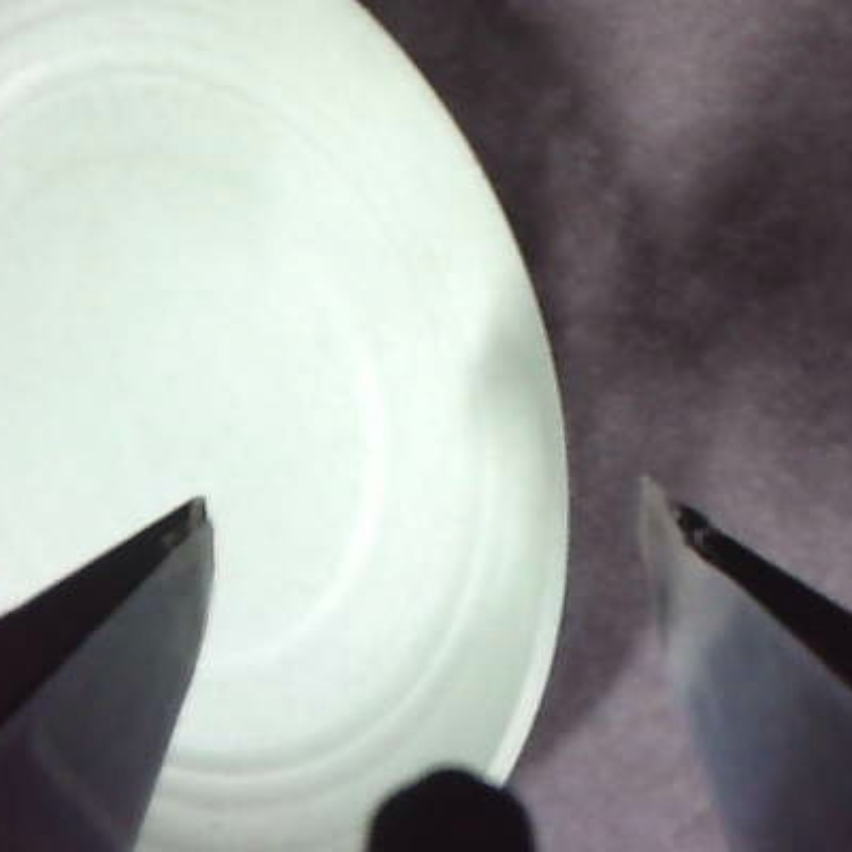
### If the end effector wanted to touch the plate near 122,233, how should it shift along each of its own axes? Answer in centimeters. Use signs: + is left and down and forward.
(6.4, -2.1, 7.8)

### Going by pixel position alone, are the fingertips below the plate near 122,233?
yes

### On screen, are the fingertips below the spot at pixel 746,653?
no

